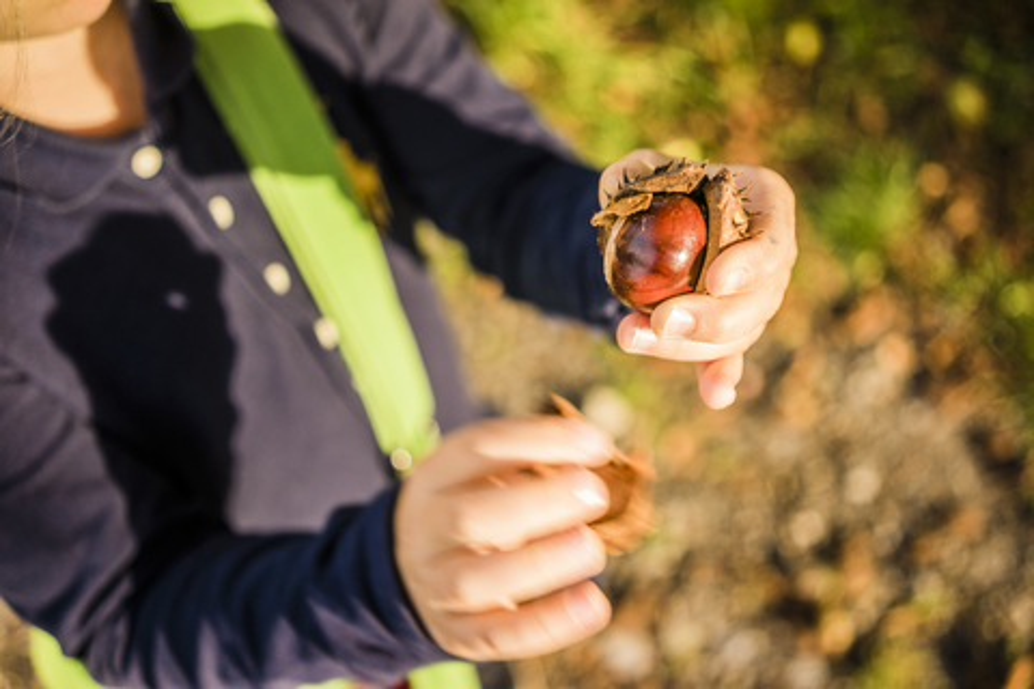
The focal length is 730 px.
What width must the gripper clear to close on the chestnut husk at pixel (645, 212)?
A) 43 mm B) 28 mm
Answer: A)
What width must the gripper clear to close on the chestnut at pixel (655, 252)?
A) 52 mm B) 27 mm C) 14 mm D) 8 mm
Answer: B)
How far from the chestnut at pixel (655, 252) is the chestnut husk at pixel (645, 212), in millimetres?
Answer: 13 mm
